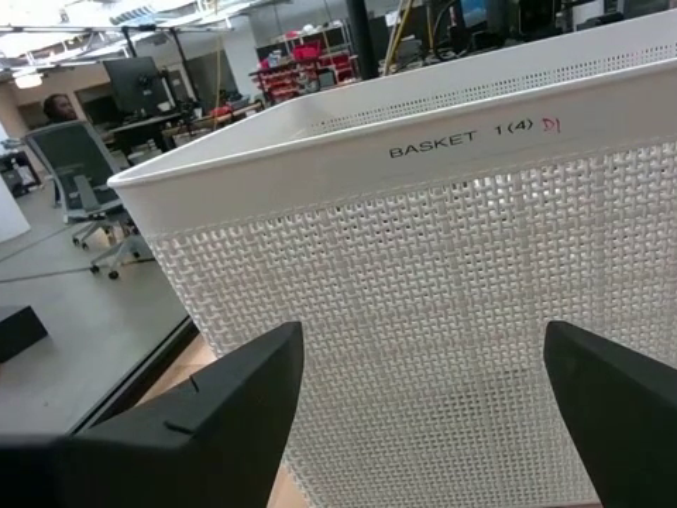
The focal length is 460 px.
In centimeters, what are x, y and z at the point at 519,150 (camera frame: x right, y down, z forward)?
(5.5, -3.2, 13.5)

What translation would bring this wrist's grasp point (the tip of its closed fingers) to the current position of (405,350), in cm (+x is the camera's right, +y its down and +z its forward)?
(0.5, 1.8, 6.9)

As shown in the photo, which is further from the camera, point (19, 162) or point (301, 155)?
point (19, 162)

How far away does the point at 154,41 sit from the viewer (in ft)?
17.194

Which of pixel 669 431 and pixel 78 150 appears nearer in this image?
pixel 669 431

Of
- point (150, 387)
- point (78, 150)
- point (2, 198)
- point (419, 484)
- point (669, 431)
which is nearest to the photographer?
point (669, 431)

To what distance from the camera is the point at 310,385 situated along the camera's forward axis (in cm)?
18.9

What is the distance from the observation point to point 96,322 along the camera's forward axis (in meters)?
2.935

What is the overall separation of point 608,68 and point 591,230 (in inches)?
11.91

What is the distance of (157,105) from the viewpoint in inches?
180.27

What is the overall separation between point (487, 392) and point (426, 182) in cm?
9.2

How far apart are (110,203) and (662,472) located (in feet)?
13.010

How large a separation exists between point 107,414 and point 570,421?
1.393 ft

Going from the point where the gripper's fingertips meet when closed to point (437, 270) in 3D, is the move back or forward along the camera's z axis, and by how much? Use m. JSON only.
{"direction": "forward", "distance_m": 0.051}

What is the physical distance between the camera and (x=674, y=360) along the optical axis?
157mm

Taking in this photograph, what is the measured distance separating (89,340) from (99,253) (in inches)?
65.66

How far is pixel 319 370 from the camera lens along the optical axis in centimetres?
18.5

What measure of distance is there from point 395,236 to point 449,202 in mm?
21

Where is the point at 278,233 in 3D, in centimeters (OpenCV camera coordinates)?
(-2.0, -0.7, 16.1)

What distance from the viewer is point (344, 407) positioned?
193 mm

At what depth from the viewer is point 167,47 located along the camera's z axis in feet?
17.371

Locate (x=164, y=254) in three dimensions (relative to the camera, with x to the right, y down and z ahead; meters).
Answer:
(-0.062, 0.000, 0.170)

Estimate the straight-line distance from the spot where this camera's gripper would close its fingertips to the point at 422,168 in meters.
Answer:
0.059

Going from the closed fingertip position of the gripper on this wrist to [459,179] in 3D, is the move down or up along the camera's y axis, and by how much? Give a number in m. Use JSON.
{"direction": "up", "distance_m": 0.044}

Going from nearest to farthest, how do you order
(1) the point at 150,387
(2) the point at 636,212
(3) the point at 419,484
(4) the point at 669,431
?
(4) the point at 669,431
(2) the point at 636,212
(3) the point at 419,484
(1) the point at 150,387

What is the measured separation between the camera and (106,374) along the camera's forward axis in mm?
2345

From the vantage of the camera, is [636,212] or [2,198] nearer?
[636,212]
